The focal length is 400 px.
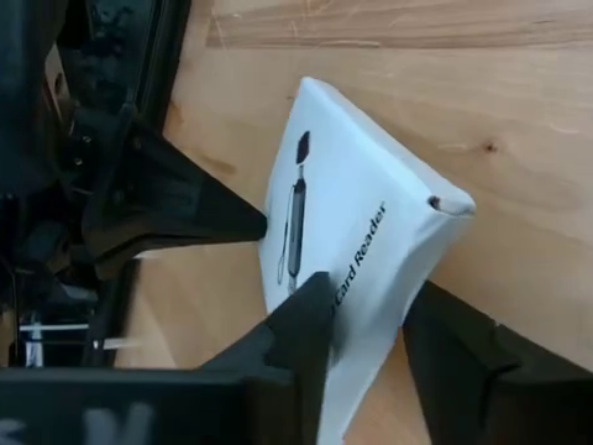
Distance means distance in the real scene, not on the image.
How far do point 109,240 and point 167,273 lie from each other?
0.619 feet

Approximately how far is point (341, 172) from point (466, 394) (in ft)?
0.228

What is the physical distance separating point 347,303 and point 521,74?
0.273 feet

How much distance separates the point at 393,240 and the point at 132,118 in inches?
5.04

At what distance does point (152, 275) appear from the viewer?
37.0 centimetres

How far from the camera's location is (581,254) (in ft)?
0.307

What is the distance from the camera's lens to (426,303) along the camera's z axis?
0.282 feet

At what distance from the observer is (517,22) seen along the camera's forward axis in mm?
115

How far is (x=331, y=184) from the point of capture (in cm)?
12.4

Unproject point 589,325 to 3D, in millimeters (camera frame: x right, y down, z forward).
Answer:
(70, 25, 90)

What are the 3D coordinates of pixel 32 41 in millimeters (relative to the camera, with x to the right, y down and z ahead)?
(-63, -43, 99)

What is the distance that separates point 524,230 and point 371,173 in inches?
1.83

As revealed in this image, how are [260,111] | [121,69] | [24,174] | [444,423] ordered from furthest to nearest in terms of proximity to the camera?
[121,69]
[260,111]
[24,174]
[444,423]

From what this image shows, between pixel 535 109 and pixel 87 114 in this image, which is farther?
pixel 87 114

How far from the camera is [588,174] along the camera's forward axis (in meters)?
0.094

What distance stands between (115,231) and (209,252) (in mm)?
120

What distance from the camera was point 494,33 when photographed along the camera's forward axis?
0.396 feet

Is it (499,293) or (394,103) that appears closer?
(499,293)

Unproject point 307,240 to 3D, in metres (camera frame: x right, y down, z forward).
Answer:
(0.004, 0.006, 0.137)

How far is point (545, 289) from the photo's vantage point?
0.099 meters

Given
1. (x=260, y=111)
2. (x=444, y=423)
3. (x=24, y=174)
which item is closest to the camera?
(x=444, y=423)

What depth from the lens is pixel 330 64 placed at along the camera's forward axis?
189 mm

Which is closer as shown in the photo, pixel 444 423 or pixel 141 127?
pixel 444 423
